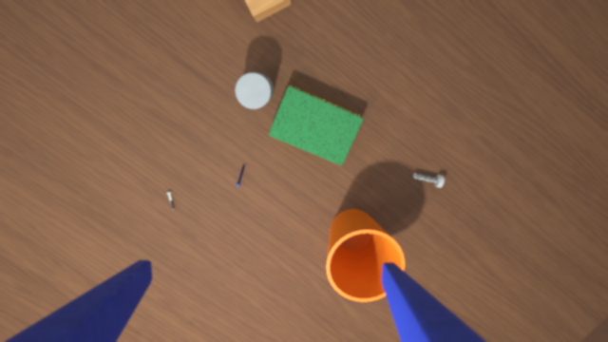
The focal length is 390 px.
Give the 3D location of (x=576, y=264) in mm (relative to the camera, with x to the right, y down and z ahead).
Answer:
(331, 114, 477)

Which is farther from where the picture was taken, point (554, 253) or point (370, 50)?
point (554, 253)

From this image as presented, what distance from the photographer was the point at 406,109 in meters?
0.43

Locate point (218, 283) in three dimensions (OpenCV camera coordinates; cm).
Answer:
(-10.4, 13.6, 47.4)

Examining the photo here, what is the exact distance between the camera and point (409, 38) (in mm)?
411

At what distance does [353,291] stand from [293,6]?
295 millimetres

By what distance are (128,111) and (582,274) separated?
22.30 inches

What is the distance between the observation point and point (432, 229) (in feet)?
1.52

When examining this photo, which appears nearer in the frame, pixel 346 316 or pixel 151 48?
pixel 151 48

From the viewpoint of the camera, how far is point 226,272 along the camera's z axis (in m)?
0.47

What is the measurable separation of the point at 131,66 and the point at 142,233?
0.19 metres

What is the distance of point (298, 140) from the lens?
41.0cm

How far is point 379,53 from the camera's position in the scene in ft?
1.36

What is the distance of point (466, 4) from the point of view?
15.93 inches

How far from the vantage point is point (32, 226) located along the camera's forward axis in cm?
45.3

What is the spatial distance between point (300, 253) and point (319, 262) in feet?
0.09
